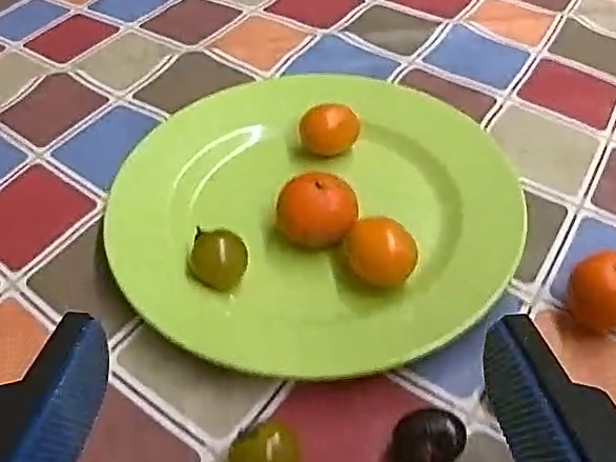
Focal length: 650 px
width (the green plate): 21.5 centimeters
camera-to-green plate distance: 37.7 centimeters
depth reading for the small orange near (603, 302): 26.7 centimeters
